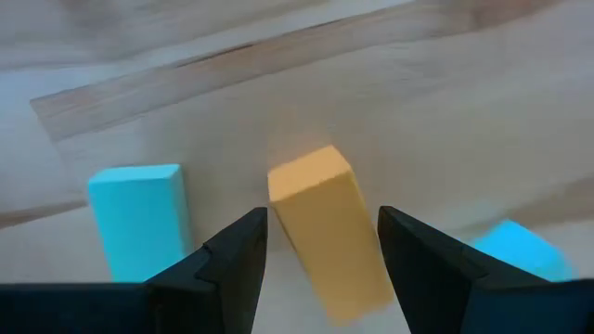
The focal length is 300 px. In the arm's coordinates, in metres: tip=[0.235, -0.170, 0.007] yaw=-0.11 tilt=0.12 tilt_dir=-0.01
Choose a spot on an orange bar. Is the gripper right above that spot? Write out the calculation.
Orange bar: pixel (325, 223)
Where the gripper would land: (326, 221)
Gap right in the image: about -0.002 m
Gap up in the image: about 0.004 m
Image right, in the arm's axes = (cos(yaw), sin(yaw)) = (cos(-0.11), sin(-0.11)) = (0.994, -0.110)
Image up, in the arm's axes = (-sin(yaw), cos(yaw)) = (0.110, 0.994)
Move = gap right * image right + gap up * image up = -0.002 * (0.994, -0.110) + 0.004 * (0.110, 0.994) = (-0.002, 0.004) m
Target = tip + move = (0.235, -0.170) + (-0.002, 0.004) = (0.233, -0.166) m
Distance to move = sqrt((-0.002)^2 + 0.004^2) = 0.004 m
Lined up (within 0.02 m)? 0.004 < 0.02, so yes
